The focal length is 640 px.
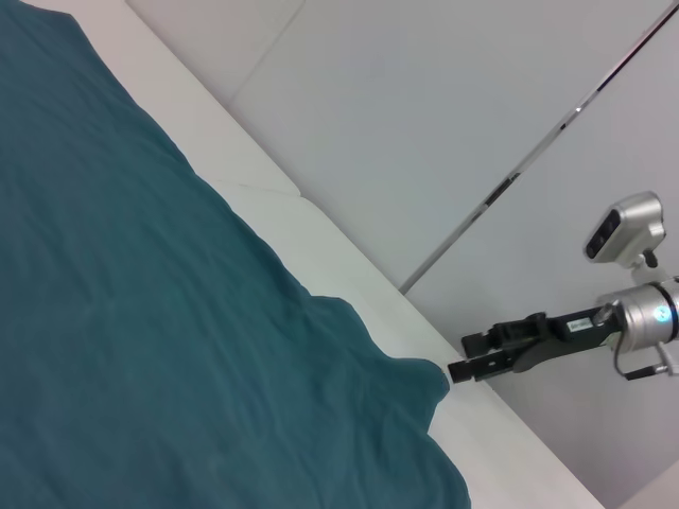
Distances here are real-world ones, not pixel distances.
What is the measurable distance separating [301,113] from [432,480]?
57.7cm

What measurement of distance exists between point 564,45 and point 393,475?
55.7 centimetres

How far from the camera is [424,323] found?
80.7cm

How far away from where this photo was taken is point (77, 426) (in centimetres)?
29.0

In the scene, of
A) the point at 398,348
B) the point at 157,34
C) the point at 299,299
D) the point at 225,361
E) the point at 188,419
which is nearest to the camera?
the point at 188,419

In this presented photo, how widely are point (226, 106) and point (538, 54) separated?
1.442 ft

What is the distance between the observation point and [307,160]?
0.904 metres

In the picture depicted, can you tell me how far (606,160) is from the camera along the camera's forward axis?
2.483 ft

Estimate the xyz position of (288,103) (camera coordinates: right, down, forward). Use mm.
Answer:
(-62, -219, 910)

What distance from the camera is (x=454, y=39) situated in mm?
809

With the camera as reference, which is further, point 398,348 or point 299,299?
point 398,348

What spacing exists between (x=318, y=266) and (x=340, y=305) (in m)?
0.091

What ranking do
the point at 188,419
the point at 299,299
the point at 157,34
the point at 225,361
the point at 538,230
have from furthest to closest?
the point at 157,34 → the point at 538,230 → the point at 299,299 → the point at 225,361 → the point at 188,419

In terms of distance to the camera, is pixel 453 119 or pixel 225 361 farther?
pixel 453 119

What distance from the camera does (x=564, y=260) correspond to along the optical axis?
780 mm

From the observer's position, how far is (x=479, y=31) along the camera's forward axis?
797 mm

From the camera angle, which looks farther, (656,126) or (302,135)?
(302,135)

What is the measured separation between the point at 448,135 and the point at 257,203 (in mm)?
272

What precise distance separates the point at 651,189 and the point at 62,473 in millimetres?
692

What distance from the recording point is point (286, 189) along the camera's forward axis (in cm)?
84.4

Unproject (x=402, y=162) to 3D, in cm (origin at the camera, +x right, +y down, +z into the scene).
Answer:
(9.3, -12.6, 84.9)

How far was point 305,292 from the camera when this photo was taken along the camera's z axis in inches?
22.82

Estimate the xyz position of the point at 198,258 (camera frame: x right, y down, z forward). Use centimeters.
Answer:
(-10.3, 0.0, 50.2)
